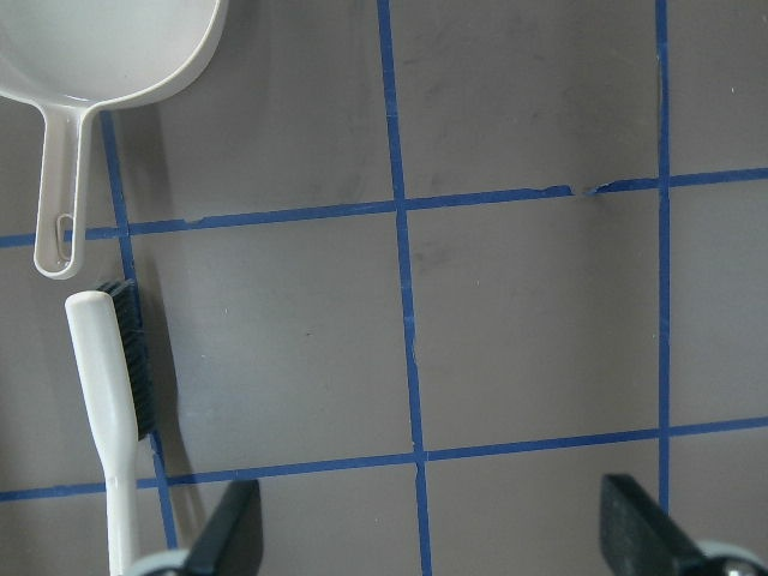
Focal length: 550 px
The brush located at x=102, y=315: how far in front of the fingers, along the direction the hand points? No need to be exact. roughly 0.28 m
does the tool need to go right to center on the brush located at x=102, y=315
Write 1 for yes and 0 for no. 0
